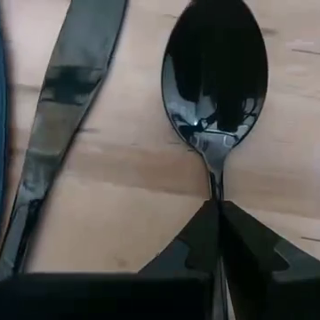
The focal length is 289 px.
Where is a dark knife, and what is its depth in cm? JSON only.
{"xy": [63, 116], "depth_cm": 11.2}
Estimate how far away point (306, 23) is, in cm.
11.5
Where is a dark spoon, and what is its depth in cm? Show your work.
Location: (213, 76)
Endpoints: (164, 106), (262, 106)
Apparent size = 262 - 164 = 98 px
True size: about 3.7 cm
Distance = focal length * true size / apparent size = 289 * 3.7 / 98 = 10.9 cm
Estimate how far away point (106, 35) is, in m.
0.111
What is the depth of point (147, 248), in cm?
11.6
